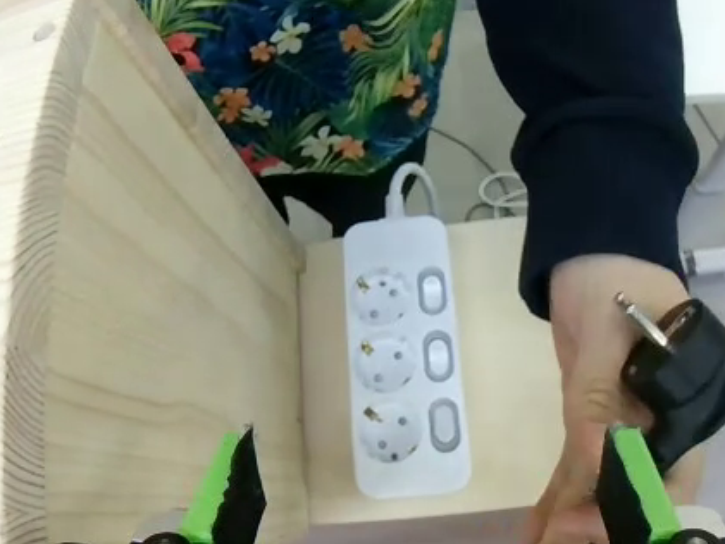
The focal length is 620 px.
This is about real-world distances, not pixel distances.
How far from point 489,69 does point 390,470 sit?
4.767 ft

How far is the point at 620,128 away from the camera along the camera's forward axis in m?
0.266

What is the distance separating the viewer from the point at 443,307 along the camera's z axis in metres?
0.382

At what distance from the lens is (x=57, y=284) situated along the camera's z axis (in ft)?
0.523

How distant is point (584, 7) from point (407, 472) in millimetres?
271

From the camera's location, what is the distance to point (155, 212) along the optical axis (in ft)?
0.737

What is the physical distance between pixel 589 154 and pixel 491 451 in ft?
0.682

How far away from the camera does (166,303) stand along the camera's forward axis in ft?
0.749

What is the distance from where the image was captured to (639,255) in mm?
246

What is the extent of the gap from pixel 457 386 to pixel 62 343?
251 mm

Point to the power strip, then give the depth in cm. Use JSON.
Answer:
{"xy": [402, 360], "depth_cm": 37.3}

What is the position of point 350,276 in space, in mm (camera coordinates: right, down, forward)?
(-8, 3, 400)

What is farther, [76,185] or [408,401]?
[408,401]

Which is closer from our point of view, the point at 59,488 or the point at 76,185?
the point at 59,488

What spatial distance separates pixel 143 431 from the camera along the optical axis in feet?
0.651

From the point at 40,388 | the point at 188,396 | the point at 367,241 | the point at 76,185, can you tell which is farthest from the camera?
the point at 367,241

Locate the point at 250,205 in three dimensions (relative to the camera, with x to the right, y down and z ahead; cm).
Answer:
(-6.2, -3.6, 33.9)

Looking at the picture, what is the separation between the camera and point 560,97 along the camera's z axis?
286 mm
